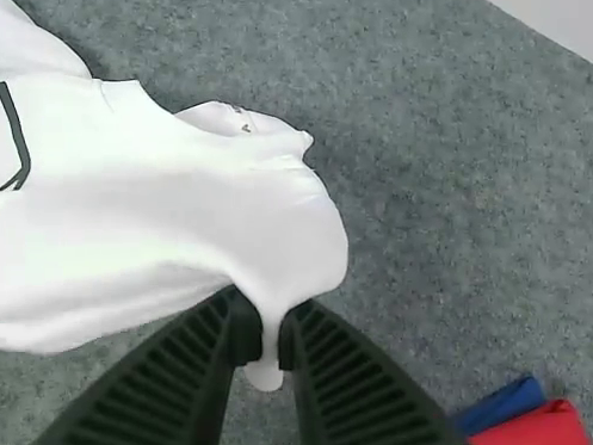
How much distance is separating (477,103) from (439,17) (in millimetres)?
67

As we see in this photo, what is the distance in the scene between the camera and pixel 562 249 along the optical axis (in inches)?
15.54

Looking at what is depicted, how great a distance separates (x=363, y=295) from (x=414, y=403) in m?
0.25

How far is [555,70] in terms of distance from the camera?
0.41 m

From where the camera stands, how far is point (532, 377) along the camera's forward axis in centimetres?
36.6

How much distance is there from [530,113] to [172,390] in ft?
1.24

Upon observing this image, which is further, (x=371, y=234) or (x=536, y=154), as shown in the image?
(x=536, y=154)

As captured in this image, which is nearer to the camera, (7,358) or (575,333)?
(7,358)

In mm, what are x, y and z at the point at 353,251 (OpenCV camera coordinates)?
(37, 18, 342)

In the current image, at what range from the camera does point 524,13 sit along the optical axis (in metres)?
0.40

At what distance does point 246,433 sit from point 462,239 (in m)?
0.19

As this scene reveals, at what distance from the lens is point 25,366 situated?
0.28 metres

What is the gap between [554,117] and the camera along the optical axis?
40.5 centimetres

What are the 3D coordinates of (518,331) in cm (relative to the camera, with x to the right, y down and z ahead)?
(15.4, 7.6, 37.5)

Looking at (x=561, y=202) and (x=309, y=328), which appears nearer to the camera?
(x=309, y=328)

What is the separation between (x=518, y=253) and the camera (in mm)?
382

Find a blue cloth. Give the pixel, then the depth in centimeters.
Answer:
(501, 401), 35.4 centimeters

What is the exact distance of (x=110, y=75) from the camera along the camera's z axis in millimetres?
309
